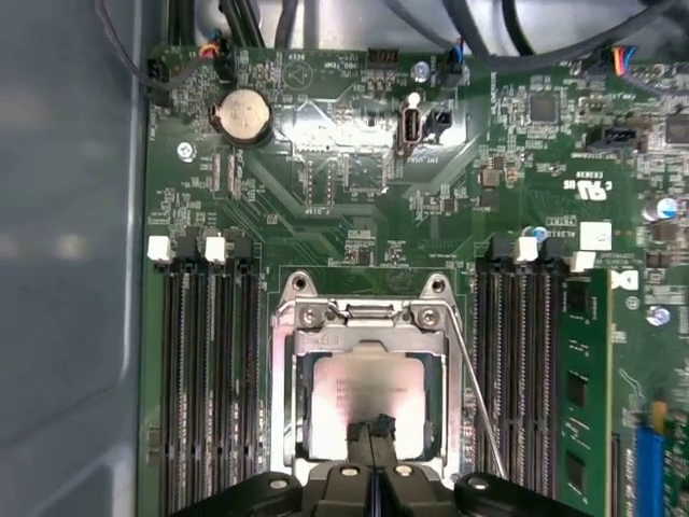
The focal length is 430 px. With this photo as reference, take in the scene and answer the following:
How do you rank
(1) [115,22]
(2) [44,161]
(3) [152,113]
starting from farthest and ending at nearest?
1. (3) [152,113]
2. (1) [115,22]
3. (2) [44,161]

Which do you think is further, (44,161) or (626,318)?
(626,318)

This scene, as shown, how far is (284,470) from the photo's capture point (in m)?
0.17

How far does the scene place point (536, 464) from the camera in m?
0.17

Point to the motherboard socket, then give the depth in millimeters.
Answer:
[294,355], 167 millimeters

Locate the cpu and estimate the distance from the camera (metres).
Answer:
[366,392], 0.165 metres

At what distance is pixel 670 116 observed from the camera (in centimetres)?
17.9

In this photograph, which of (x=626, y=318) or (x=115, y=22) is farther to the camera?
(x=626, y=318)

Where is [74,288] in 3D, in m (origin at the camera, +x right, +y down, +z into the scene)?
(-0.083, 0.007, 0.130)

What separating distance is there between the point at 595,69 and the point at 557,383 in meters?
0.13

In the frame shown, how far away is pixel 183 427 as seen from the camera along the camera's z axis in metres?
0.17

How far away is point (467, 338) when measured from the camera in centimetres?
17.3

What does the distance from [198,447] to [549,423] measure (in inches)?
5.55

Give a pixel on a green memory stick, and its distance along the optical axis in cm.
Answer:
(581,388), 15.5 cm

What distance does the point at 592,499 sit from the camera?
0.15 m

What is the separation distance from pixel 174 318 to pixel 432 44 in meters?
0.16

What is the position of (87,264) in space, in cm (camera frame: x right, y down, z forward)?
(-8.2, 0.0, 13.6)

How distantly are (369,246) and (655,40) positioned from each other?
0.16 metres

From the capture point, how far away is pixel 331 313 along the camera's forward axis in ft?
0.55

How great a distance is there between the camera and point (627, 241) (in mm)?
177
